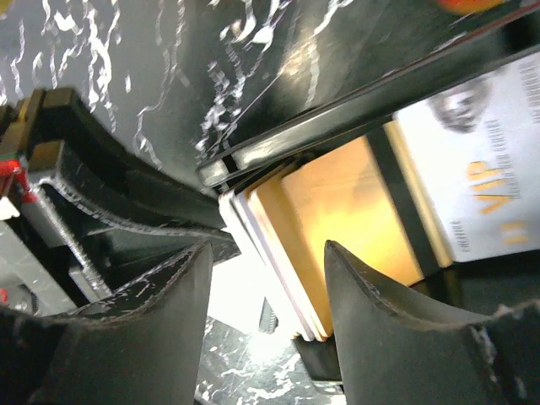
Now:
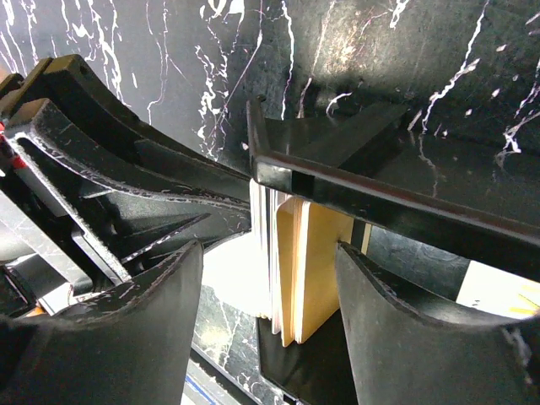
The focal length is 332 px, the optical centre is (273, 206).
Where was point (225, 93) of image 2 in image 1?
[236, 111]
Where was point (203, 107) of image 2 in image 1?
[207, 122]
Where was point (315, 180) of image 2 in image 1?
moved
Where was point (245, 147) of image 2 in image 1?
hidden
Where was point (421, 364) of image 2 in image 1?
on the gripper
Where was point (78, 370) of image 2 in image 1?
on the gripper
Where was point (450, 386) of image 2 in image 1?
on the gripper
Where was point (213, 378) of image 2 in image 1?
hidden
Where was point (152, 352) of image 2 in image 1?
on the gripper
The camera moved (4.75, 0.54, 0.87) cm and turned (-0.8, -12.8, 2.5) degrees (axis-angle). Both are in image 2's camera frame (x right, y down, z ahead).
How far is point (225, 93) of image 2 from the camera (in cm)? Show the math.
Match in image 1: (236, 111)
Lens distortion: small
Corrected for the turn = (236, 111) rotated by (0.8, 12.8, -2.5) degrees = (306, 106)
Disparity in x = 306 - 225 = 81 px
Pixels from centre = 306 - 273 = 33 px
Depth = (focal length * move right - pixels from centre * move ahead) / disparity = (332 * 4.75 - 33 * 0.87) / 81 = (1577 - 28.71) / 81 = 1548.29 / 81 = 19.1 cm
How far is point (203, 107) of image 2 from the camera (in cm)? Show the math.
Match in image 1: (207, 122)
Lens distortion: small
Corrected for the turn = (207, 122) rotated by (0.8, 12.8, -2.5) degrees = (278, 120)
Disparity in x = 278 - 203 = 75 px
Pixels from centre = 278 - 273 = 5 px
Depth = (focal length * move right - pixels from centre * move ahead) / disparity = (332 * 4.75 - 5 * 0.87) / 75 = (1577 - 4.35) / 75 = 1572.65 / 75 = 21.0 cm
